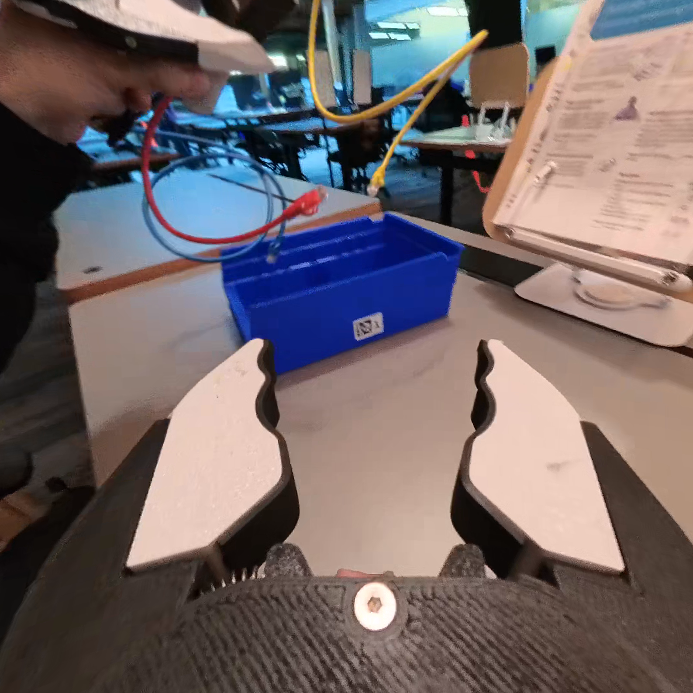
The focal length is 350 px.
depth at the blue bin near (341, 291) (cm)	40.6
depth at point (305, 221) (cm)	89.6
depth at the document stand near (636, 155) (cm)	36.4
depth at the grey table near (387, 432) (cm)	34.6
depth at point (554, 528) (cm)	6.0
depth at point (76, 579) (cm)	5.9
